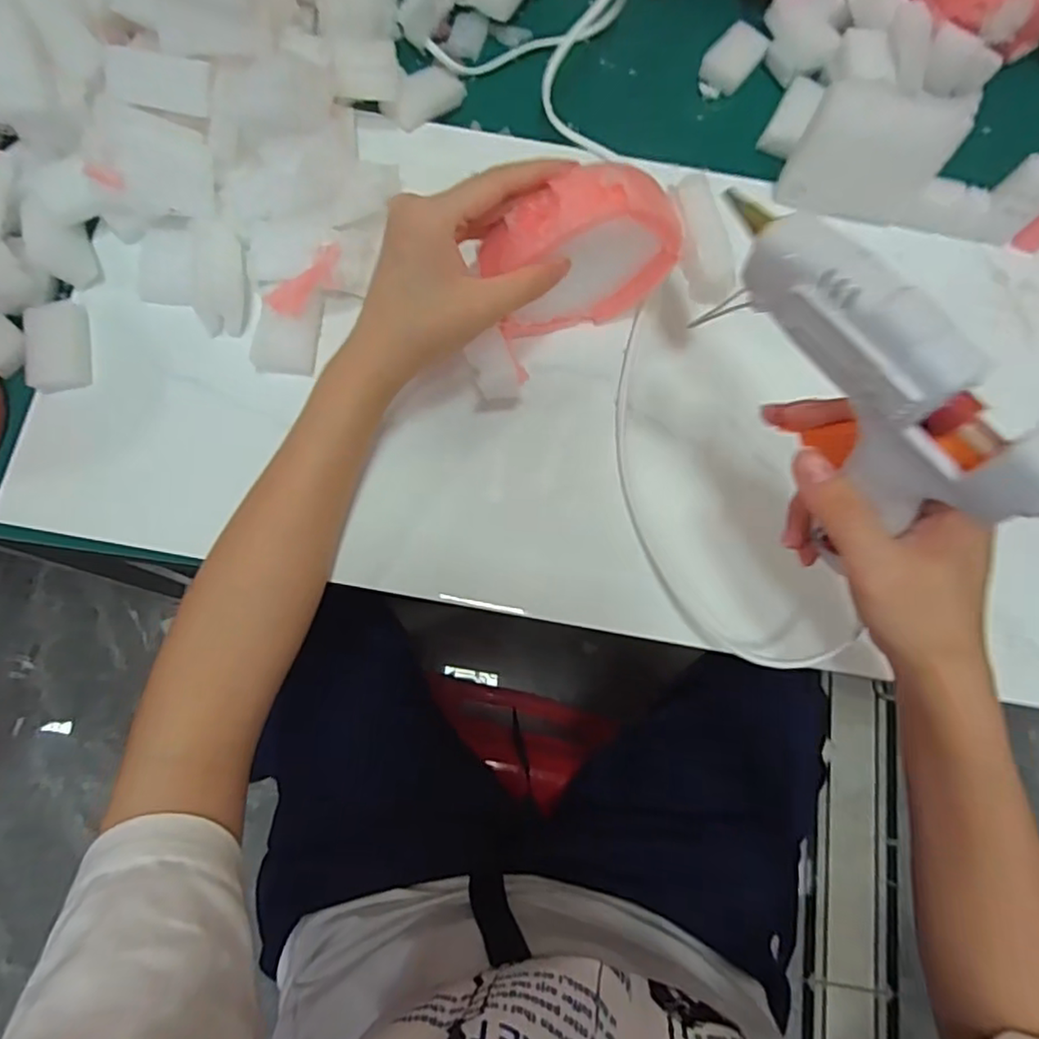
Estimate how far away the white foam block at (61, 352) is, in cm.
35.0
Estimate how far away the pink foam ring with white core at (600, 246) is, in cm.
31.8
